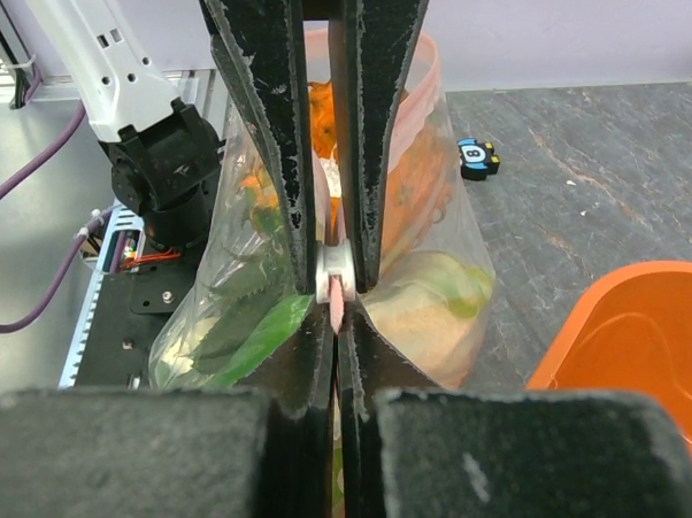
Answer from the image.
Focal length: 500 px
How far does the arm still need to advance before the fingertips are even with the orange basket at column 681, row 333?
69 millimeters.
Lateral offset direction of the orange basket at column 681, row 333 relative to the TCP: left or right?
Right.
